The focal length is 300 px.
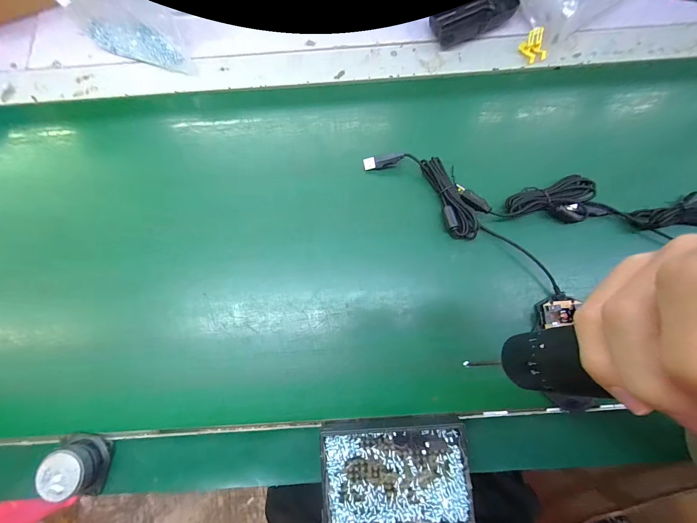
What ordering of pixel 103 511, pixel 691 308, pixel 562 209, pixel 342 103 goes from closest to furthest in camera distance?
1. pixel 691 308
2. pixel 562 209
3. pixel 342 103
4. pixel 103 511

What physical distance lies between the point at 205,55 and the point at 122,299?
449mm

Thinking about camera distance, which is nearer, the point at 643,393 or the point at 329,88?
the point at 643,393

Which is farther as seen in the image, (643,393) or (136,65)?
(136,65)

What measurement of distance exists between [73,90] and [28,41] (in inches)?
4.01

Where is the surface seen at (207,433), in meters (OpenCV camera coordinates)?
(-0.146, 0.178, 0.312)

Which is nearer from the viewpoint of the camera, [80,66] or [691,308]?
[691,308]

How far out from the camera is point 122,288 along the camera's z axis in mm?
562

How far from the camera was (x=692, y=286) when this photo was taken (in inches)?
3.59

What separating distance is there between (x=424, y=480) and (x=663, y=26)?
63.2cm

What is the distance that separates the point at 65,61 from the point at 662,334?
25.02 inches

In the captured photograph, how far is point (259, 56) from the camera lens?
1.303 ft

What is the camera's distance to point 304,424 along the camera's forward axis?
0.314 meters

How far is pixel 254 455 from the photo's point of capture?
311mm

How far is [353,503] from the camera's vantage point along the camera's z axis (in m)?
0.285

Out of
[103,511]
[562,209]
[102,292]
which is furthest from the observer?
[103,511]

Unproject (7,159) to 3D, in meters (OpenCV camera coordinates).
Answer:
(-0.501, -0.150, 0.440)

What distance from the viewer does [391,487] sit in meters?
0.287

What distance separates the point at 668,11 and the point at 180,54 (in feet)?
2.079

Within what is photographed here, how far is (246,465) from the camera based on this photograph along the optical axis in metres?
0.309

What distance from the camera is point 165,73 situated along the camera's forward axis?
0.393 metres

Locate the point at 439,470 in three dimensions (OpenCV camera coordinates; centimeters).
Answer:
(8.7, 20.1, 28.7)

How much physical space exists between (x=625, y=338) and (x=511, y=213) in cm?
24.9
